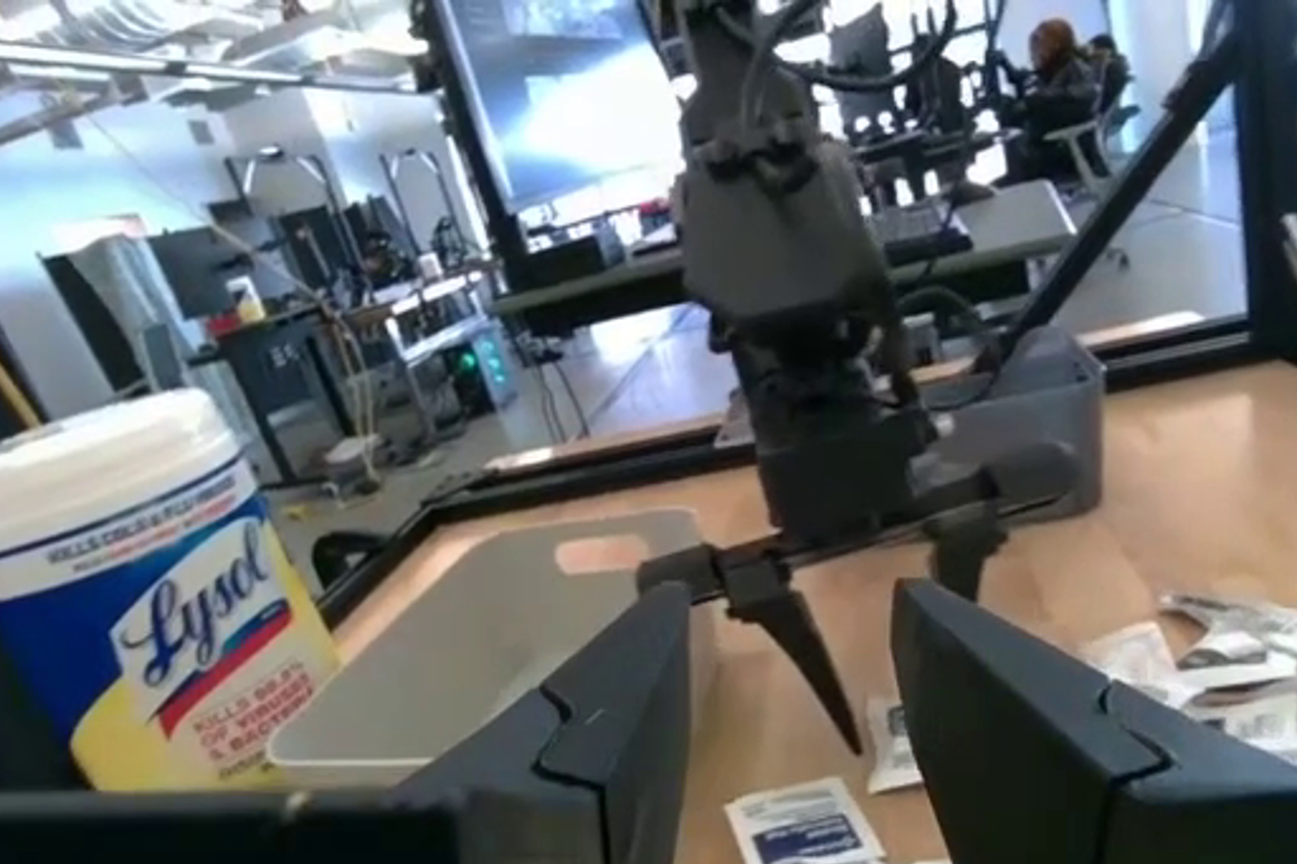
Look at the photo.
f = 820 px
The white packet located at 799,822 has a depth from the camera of 12.1 in.
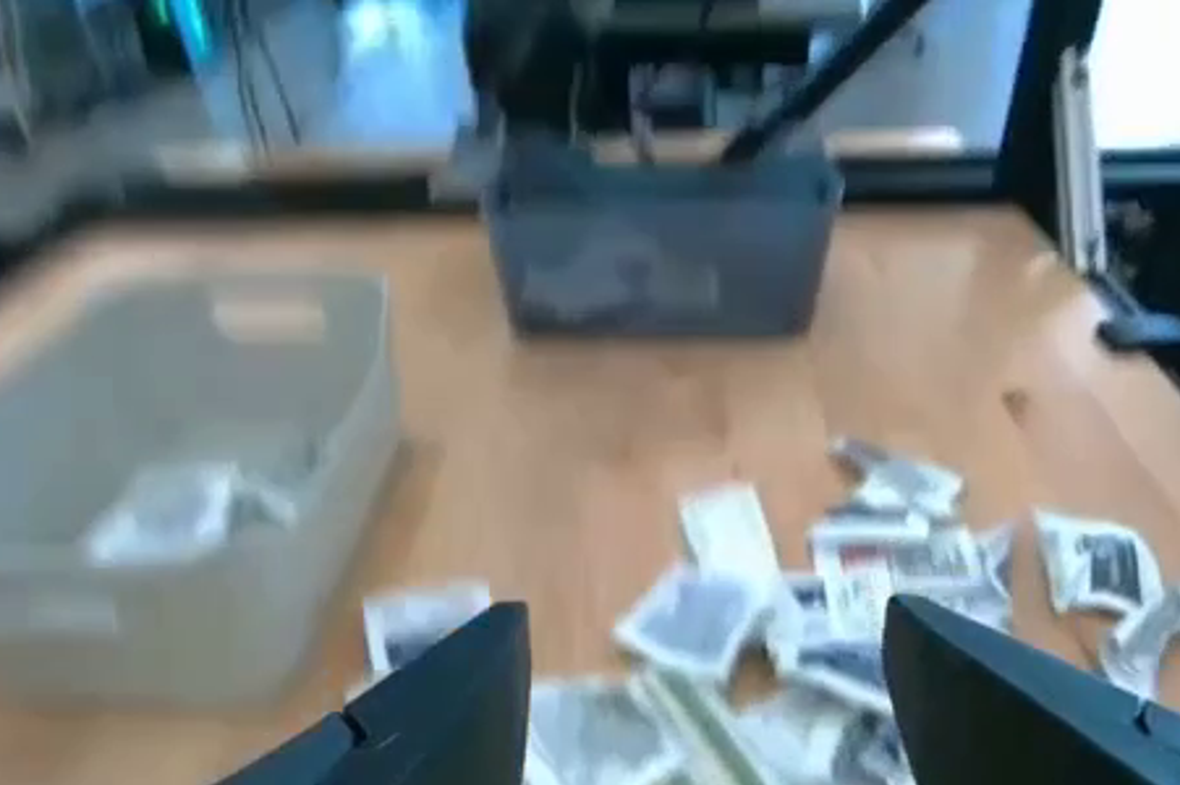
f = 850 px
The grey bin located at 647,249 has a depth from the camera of 17.8 in.
